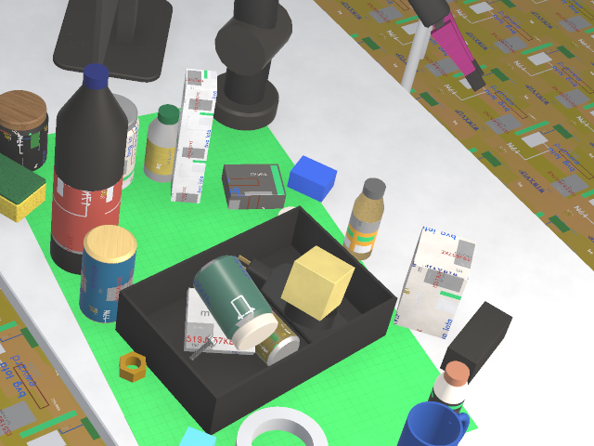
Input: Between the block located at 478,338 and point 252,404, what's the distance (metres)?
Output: About 0.32 m
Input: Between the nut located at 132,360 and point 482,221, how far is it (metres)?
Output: About 0.60 m
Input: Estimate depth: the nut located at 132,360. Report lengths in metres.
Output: About 1.65 m
